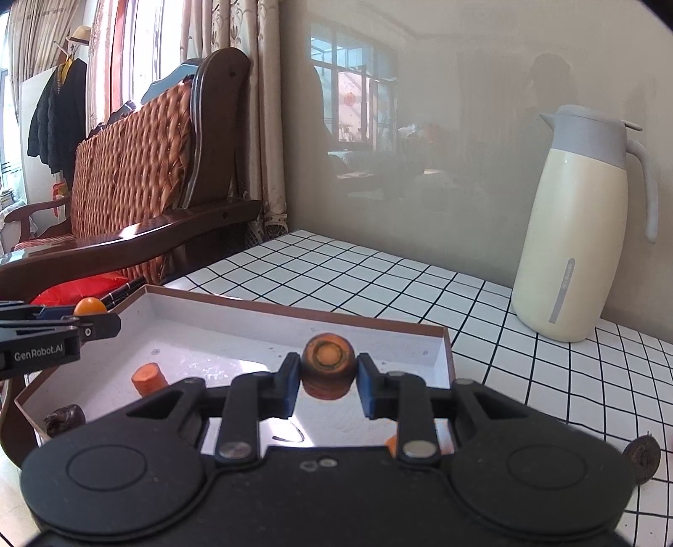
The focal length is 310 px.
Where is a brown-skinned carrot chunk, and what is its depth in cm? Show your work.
Position in the image: (328, 370)
Edges: (328, 400), (330, 333)
Apparent size = √((330 - 328)² + (400 - 333)²) = 67 px
Actual size ≈ 3.0 cm
Depth = focal length · actual size / apparent size = 310 · 3.0 / 67 = 13.9 cm
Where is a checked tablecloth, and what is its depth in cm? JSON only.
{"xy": [379, 274], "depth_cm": 46.3}
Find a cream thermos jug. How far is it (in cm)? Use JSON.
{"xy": [585, 223], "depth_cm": 24.4}
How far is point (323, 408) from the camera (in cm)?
24.1
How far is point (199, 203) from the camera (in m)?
0.56
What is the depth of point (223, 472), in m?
0.05
